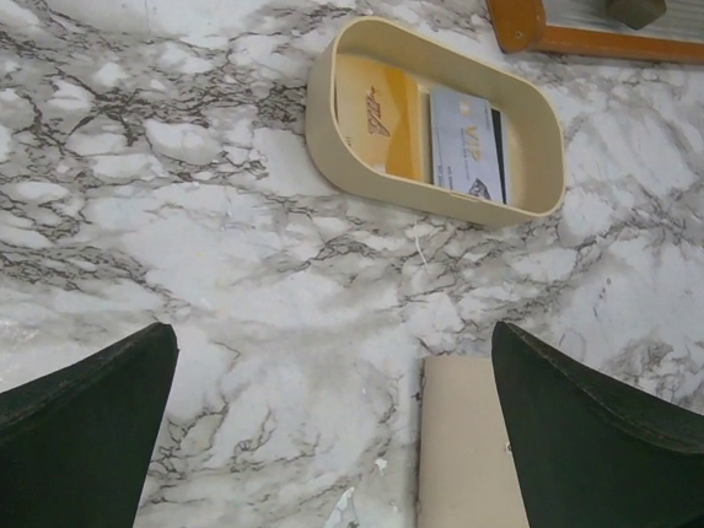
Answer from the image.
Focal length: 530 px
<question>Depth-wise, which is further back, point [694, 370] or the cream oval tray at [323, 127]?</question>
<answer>point [694, 370]</answer>
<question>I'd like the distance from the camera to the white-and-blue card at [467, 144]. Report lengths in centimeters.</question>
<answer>roughly 37.6 centimeters</answer>
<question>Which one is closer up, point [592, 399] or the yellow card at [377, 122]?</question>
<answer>point [592, 399]</answer>
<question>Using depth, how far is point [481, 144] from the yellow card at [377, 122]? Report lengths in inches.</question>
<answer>roughly 3.4 inches</answer>
